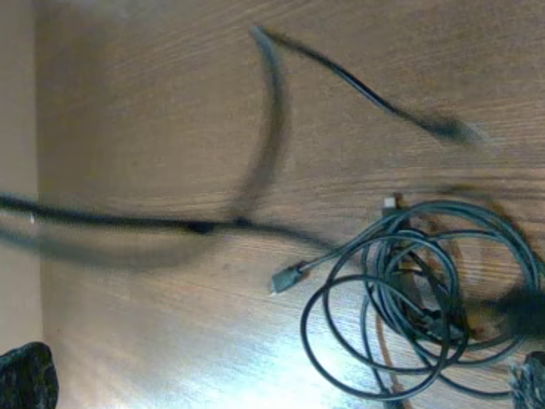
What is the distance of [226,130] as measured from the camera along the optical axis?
17.61 inches

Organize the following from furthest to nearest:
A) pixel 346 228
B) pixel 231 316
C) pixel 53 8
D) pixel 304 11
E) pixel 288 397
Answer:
pixel 53 8, pixel 231 316, pixel 288 397, pixel 304 11, pixel 346 228

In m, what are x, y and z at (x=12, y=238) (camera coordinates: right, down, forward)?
(-0.460, 0.060, 0.867)

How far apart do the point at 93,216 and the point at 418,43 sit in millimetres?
547

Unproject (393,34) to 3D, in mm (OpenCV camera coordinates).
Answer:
(79, -110, 306)

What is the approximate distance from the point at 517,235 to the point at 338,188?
0.131 meters

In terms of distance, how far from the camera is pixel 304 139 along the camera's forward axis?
0.371m

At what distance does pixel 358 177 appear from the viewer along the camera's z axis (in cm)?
33.3

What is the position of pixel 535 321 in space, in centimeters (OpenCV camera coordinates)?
(13.8, 6.1, 24.6)

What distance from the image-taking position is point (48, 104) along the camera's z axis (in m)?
0.839

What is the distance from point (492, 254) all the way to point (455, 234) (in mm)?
23

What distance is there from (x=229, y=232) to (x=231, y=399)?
159 millimetres

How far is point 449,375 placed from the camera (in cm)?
28.6

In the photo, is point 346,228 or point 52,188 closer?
point 346,228

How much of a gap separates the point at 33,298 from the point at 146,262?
435 mm

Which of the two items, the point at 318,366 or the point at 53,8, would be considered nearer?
the point at 318,366

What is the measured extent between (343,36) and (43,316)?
79.9 cm

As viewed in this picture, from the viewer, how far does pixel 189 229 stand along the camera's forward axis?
0.503m

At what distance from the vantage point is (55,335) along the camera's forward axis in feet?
2.781

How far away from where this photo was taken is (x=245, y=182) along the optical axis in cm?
42.9

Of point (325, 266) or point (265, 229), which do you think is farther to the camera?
point (265, 229)

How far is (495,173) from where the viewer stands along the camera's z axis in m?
0.259

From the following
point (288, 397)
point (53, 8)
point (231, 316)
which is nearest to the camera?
point (288, 397)
